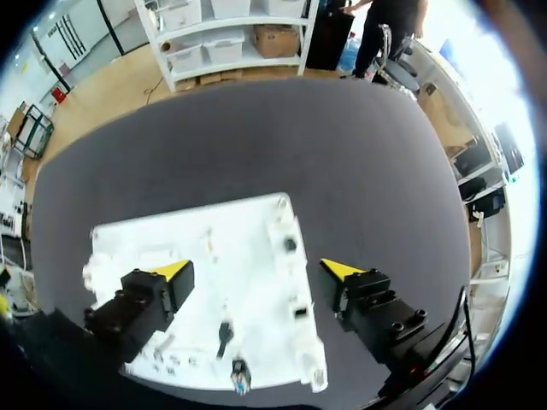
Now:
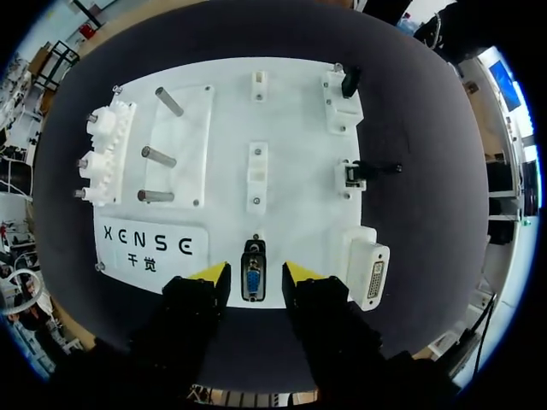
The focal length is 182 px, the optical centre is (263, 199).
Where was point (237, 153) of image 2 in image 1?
[211, 307]
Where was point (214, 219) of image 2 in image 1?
[208, 346]
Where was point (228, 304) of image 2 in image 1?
[233, 388]
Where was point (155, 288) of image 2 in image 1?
[179, 383]
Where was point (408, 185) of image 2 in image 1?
hidden
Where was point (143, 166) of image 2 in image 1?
hidden
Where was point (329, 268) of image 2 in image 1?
[296, 361]
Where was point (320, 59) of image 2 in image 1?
[264, 188]
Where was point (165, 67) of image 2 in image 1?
[129, 212]
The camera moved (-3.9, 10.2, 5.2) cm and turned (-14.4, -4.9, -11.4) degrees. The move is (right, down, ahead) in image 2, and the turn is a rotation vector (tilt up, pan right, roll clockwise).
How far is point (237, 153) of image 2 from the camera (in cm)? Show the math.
In image 1: (211, 307)
Lens distortion: too large to triangulate
Depth by eye: about 15.0 cm
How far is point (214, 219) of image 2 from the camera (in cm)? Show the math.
In image 1: (208, 346)
Lens distortion: too large to triangulate
Depth by eye: about 14.9 cm
